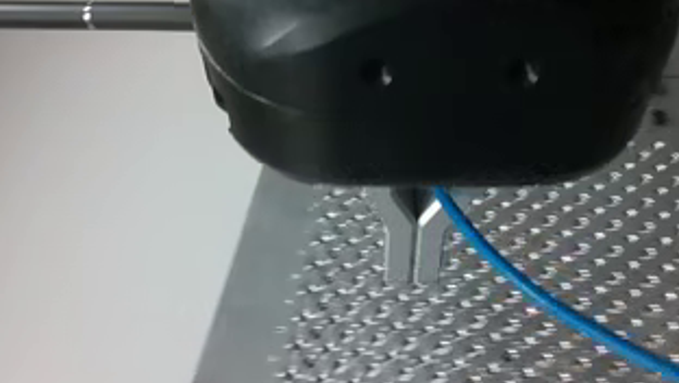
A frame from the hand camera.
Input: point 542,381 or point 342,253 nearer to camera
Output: point 542,381
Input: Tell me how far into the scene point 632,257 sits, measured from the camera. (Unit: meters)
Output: roughly 0.407m
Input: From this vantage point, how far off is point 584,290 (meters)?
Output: roughly 0.400m
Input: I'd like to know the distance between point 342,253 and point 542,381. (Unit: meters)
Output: roughly 0.154m
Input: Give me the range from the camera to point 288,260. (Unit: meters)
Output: roughly 0.453m
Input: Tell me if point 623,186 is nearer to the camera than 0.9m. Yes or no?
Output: yes
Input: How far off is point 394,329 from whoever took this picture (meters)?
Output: roughly 0.408m
